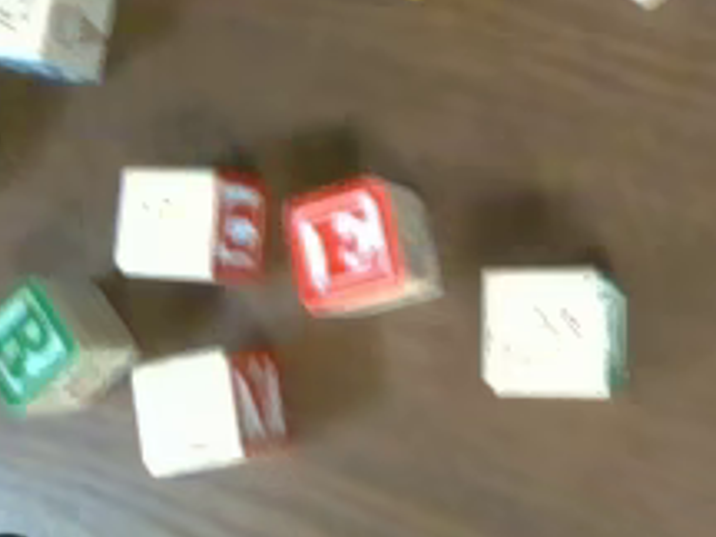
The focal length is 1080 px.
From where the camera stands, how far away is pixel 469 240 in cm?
31.1

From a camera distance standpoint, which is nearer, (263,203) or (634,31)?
(634,31)

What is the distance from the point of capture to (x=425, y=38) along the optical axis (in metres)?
0.320

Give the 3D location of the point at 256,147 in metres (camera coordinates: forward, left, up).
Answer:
(0.340, 0.030, 0.038)

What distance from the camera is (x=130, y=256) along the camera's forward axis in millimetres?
318

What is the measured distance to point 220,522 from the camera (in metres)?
0.337

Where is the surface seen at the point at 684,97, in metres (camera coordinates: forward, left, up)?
(0.289, -0.091, 0.048)

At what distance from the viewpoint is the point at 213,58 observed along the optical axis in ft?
1.143

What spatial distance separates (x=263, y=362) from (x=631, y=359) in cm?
10.8

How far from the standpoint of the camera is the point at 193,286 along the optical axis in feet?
1.136

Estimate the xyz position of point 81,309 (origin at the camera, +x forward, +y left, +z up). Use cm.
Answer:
(34.1, 8.2, -1.2)

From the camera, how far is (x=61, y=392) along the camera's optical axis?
338 mm

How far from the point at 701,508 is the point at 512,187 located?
102 millimetres

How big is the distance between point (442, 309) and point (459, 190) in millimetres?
35

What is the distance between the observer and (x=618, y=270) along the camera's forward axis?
29.4 cm

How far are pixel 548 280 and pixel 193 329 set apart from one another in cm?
12.4

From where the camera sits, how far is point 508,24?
12.23 inches

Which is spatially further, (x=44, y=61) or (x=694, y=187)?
(x=44, y=61)

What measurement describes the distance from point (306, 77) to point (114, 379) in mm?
113

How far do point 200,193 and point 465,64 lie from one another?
8.5cm
